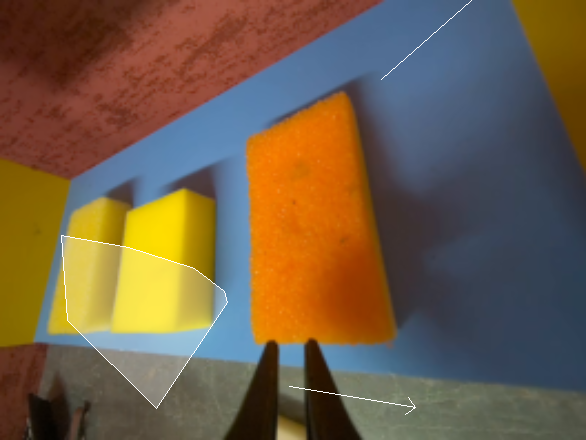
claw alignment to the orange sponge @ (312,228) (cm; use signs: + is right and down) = [+1.5, -2.5]
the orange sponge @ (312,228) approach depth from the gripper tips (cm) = 4.7
